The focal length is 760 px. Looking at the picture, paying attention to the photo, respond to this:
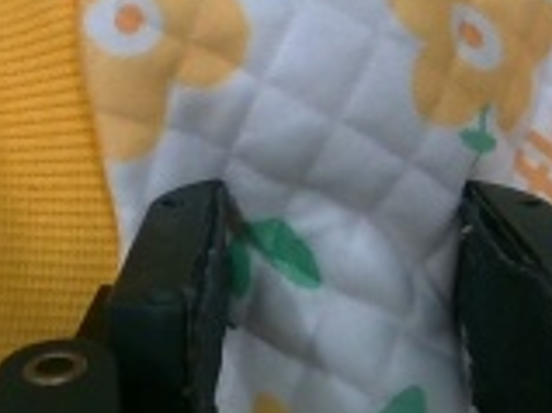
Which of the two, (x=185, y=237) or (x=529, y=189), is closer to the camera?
(x=185, y=237)

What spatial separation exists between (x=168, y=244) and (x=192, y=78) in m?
0.019

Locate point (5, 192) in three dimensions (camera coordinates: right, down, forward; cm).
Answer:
(-3.1, -0.2, 8.7)

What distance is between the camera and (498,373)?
3.14 inches

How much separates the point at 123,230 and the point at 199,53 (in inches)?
0.89

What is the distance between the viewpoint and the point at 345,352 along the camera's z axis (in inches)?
3.24

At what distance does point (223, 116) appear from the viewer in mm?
82

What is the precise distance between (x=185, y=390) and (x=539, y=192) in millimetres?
54

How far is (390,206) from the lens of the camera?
8.8 centimetres

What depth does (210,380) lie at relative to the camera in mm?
75

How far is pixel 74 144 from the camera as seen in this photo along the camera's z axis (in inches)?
3.43

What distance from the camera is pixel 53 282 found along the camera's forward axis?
0.293 feet

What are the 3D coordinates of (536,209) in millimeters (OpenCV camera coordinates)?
(30, 0, 86)

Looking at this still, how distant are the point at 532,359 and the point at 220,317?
0.104 ft

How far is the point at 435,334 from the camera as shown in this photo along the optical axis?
0.087 meters

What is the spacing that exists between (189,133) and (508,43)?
41mm

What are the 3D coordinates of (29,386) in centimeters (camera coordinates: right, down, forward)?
(-2.0, 1.5, 6.2)

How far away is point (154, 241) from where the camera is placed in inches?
3.00
